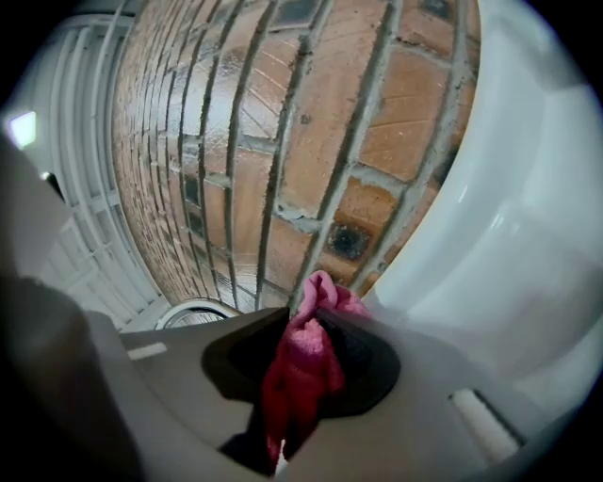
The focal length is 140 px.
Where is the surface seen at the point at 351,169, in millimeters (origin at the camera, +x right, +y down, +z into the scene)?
(41, -59, 110)

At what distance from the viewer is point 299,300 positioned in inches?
8.26

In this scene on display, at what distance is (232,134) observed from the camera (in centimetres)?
12.1

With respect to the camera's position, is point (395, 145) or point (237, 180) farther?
point (237, 180)

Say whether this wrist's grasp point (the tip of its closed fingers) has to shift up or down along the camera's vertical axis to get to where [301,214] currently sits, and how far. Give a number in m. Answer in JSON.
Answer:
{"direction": "up", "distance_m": 0.079}

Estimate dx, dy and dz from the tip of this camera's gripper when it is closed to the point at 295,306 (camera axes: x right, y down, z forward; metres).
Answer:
(-0.005, 0.057, 0.113)

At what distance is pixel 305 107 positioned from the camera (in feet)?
0.312

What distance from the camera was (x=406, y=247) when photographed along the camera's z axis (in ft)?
0.386

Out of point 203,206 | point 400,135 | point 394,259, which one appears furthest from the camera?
point 203,206

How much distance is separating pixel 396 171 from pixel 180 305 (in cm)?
27.7

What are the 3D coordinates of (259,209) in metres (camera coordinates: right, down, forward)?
(-0.049, -0.034, 0.156)

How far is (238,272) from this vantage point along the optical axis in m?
0.223

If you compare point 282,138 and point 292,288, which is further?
point 292,288

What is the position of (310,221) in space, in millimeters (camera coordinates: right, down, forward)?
(8, -18, 144)

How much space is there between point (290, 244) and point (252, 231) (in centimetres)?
5.2

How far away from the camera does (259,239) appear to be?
17.6 cm

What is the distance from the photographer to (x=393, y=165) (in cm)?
9.8

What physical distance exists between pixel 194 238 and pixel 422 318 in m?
0.343

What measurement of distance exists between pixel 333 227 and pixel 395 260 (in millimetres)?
72

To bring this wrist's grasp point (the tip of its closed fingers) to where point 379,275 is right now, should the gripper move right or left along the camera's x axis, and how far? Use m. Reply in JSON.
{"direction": "right", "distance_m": 0.095}

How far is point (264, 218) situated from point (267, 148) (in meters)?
0.075

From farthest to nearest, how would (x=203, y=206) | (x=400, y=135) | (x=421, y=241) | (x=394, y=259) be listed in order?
(x=203, y=206)
(x=394, y=259)
(x=421, y=241)
(x=400, y=135)

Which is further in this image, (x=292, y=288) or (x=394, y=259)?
(x=292, y=288)

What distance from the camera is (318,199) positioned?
0.131 m

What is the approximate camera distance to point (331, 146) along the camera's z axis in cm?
10.6

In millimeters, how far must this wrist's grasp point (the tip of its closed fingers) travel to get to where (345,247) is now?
79

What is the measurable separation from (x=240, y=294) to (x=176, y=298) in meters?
0.541
